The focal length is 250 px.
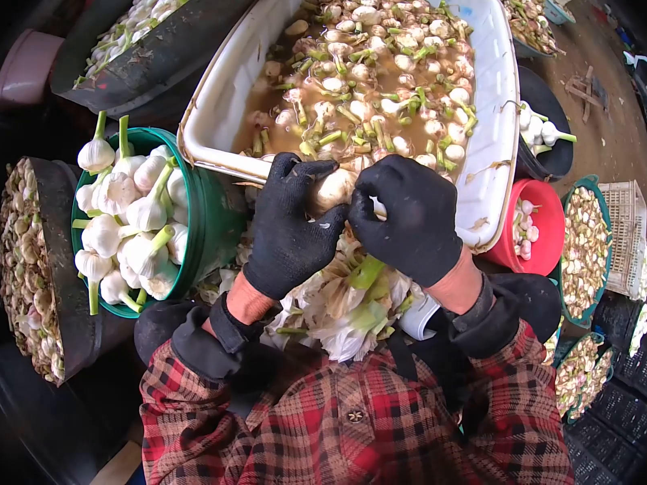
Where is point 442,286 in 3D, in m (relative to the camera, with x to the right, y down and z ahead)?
(0.107, 0.039, 0.202)

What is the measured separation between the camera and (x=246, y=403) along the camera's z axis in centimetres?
30.3

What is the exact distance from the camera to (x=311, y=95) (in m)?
0.415

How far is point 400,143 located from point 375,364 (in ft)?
1.279

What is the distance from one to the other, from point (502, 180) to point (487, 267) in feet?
1.124

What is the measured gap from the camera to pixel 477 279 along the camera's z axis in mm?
209

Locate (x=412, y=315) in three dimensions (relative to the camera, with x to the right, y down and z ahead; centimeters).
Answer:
(17.6, 14.4, 45.8)

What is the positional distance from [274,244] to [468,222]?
0.328 m

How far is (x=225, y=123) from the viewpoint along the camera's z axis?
0.360 m

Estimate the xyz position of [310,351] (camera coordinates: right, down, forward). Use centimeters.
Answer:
(-2.3, 18.1, 38.6)

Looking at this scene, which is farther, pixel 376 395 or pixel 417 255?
pixel 376 395

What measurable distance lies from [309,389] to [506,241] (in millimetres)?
503

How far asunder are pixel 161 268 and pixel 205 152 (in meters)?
0.171

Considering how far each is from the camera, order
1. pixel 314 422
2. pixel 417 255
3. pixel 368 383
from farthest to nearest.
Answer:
pixel 368 383 → pixel 314 422 → pixel 417 255

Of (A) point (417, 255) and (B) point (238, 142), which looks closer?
(A) point (417, 255)

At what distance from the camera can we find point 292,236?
196 millimetres

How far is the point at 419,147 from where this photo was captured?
42.8 centimetres

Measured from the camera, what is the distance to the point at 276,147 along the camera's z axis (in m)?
0.428

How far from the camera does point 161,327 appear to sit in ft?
0.775

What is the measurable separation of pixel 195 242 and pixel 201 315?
111 mm

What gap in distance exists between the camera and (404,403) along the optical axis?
203 mm

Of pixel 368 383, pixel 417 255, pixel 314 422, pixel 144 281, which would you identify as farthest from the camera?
pixel 144 281

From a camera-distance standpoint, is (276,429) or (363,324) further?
(363,324)
